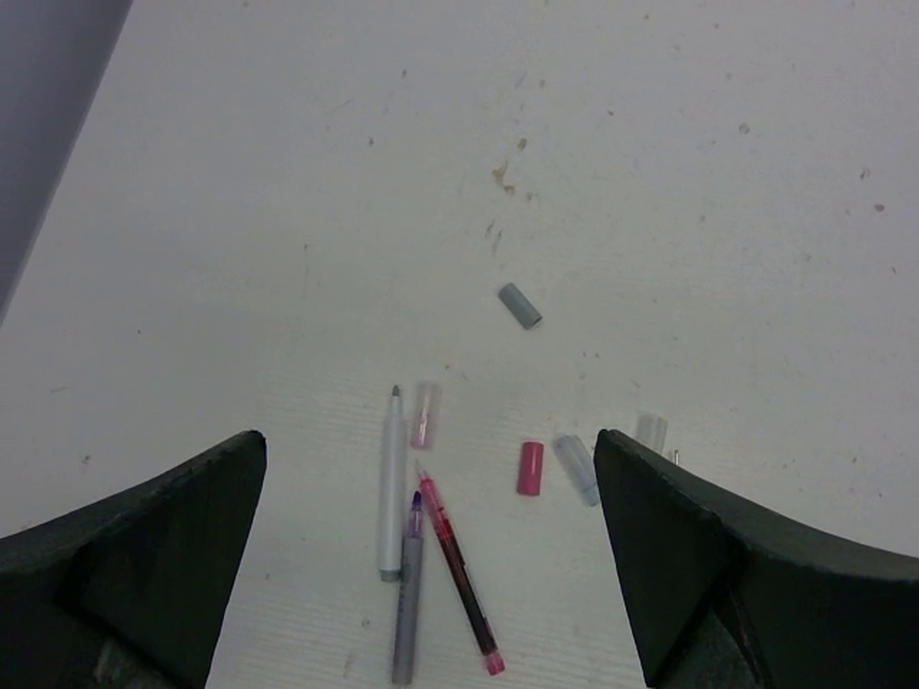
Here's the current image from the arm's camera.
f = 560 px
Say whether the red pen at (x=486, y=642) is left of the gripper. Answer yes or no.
No.
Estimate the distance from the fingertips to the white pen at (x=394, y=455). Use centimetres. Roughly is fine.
18 centimetres.
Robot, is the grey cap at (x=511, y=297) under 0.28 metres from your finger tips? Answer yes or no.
Yes.
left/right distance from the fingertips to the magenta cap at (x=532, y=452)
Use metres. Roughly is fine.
Right: 0.05 metres.
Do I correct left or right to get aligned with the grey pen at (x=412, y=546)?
Left.
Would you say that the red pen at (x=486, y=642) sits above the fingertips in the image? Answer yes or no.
No.
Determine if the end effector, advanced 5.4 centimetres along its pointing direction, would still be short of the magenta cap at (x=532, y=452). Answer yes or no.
Yes.
